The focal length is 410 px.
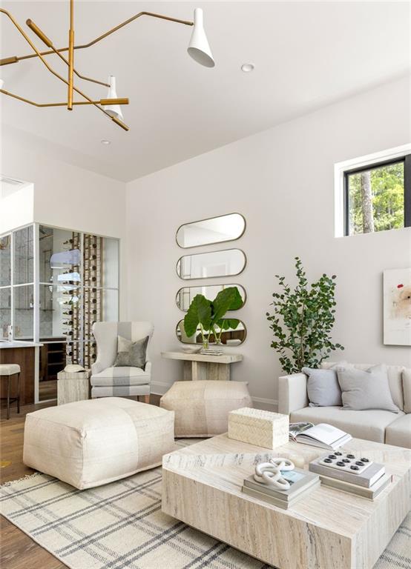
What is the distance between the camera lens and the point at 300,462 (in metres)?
1.90

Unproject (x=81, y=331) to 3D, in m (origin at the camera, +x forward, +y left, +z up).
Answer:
(5.38, 1.65, -0.63)

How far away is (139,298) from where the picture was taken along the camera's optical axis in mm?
5777

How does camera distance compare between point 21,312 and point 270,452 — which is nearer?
point 270,452

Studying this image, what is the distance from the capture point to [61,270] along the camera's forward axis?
206 inches

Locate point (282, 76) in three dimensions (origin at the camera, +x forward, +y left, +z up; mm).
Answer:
(3438, -651, 1766)

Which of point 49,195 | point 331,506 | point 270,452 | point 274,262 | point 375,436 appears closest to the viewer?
point 331,506

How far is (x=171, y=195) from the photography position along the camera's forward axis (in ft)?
17.9

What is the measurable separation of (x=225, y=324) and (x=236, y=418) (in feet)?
7.77

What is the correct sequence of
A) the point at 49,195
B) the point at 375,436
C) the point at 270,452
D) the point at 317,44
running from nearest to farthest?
the point at 270,452 → the point at 375,436 → the point at 317,44 → the point at 49,195

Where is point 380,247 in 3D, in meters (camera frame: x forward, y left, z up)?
(3.52, -1.52, 0.33)

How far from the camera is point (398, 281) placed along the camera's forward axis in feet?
11.0

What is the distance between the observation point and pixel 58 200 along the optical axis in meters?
5.18

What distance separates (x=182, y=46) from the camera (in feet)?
10.00

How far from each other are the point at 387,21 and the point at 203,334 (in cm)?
336

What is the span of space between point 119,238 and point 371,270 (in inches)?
144

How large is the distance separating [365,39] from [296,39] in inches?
19.9

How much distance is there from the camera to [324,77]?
3.44 metres

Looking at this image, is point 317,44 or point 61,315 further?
point 61,315

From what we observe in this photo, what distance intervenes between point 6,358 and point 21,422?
1057 millimetres

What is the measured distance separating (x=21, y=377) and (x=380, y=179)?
172 inches

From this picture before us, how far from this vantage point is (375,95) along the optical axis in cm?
361

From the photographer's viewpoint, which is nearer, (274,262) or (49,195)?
(274,262)
